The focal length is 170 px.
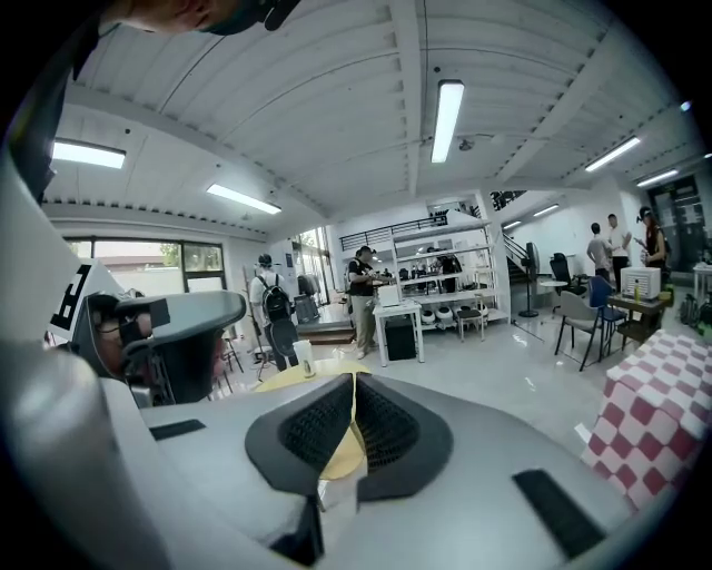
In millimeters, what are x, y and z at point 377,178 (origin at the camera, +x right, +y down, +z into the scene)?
(402, -1969, 2644)

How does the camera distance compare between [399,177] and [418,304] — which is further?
[399,177]

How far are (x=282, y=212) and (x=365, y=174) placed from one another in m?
1.871

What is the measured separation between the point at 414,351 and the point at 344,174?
2.858 meters

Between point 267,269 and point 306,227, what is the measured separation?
2215 mm

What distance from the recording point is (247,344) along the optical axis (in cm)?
283.5

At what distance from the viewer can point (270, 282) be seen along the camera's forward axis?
6.441 feet

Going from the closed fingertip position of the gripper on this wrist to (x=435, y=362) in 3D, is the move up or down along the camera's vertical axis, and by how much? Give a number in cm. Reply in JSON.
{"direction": "down", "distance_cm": 87.7}

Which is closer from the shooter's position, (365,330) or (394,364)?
(394,364)

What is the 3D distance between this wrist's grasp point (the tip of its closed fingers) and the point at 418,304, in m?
2.035

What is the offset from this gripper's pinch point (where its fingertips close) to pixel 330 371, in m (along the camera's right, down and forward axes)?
(-0.128, 0.405, 0.770)

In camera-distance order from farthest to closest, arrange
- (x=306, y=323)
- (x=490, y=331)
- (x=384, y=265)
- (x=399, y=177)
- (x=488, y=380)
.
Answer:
(x=384, y=265), (x=306, y=323), (x=399, y=177), (x=490, y=331), (x=488, y=380)

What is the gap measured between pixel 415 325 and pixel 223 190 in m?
3.317

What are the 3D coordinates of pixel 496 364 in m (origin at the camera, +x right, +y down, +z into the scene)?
(1.634, 0.868, 1.492)

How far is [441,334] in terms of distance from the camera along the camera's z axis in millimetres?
2675

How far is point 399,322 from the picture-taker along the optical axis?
233.3cm

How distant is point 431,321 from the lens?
9.277ft

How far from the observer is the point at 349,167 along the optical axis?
7.279 ft

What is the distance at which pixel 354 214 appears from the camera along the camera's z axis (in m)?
3.577

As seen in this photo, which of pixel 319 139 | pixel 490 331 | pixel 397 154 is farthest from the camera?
pixel 490 331

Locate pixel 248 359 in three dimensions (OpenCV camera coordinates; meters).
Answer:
(-2.052, 1.344, 2.778)

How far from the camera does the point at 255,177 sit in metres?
1.702

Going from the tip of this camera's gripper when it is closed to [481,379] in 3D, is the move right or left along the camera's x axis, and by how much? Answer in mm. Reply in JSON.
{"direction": "right", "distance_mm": 1315}

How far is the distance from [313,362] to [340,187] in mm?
2948

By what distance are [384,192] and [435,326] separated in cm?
282.4

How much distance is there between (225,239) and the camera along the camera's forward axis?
3035mm

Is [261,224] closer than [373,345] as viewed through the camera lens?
No
